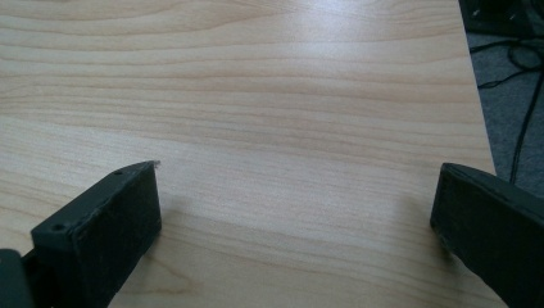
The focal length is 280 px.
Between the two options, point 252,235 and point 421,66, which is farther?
point 421,66

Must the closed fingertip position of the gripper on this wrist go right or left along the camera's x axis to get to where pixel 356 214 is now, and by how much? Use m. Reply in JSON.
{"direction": "right", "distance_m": 0.021}

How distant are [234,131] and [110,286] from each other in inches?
2.66

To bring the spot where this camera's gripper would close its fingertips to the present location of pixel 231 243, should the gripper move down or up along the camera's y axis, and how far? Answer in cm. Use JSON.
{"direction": "down", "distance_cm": 2.4}

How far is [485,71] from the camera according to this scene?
3.282 ft

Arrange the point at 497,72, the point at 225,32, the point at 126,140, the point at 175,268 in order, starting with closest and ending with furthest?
1. the point at 175,268
2. the point at 126,140
3. the point at 225,32
4. the point at 497,72

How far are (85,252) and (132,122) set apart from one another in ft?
0.24

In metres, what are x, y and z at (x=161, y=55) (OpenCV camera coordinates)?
(-0.053, -0.047, 0.133)

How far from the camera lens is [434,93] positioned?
123 mm

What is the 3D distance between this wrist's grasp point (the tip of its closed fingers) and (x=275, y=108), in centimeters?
2.8

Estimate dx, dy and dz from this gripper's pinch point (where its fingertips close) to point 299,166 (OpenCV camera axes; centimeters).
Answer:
(0.2, -0.2, -0.5)

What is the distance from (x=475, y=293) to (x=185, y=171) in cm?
10.6

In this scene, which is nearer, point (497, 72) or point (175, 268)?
point (175, 268)

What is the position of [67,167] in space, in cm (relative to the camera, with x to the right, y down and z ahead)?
(-7.9, 0.5, 10.7)

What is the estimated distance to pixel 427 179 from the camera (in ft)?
0.34

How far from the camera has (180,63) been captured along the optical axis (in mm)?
131

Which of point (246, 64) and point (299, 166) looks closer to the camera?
point (299, 166)

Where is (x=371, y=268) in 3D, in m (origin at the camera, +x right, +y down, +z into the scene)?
(0.033, 0.038, 0.091)

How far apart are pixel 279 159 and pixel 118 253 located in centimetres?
6.2

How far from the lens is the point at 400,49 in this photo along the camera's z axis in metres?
0.14

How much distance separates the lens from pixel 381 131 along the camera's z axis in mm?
114

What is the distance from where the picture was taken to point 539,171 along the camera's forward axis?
82.4cm

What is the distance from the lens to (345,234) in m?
0.10

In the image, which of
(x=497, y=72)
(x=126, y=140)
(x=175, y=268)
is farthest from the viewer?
(x=497, y=72)

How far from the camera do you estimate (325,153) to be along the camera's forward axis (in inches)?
4.32

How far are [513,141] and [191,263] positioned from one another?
1109 millimetres
